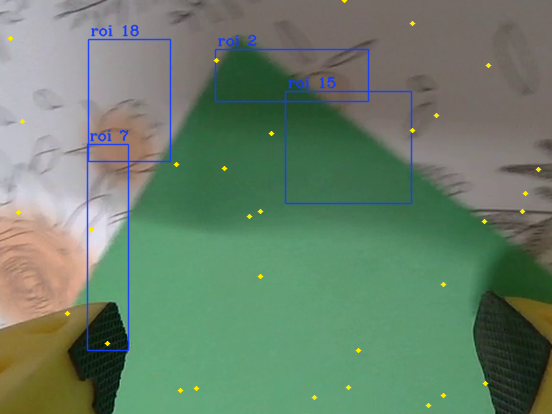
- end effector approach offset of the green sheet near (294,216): 1.6 centimetres
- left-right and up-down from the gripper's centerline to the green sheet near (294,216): 0.2 centimetres left, then 1.4 centimetres up
